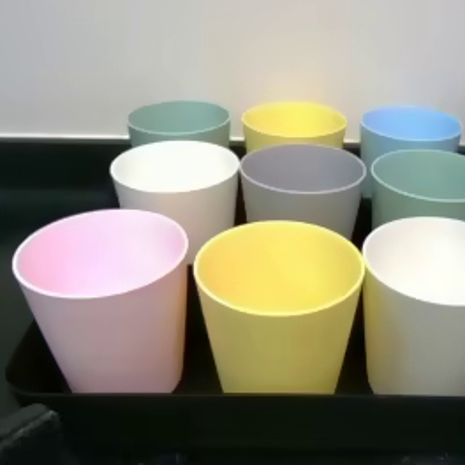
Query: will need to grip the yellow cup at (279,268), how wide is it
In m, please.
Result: ~0.065 m.
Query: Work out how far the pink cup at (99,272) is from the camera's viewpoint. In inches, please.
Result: ~11.6 in.
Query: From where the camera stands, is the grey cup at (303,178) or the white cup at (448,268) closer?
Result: The white cup.
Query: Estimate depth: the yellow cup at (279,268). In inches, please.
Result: ~11.5 in.
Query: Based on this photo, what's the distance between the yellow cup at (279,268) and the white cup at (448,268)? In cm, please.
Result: ~8.9 cm.
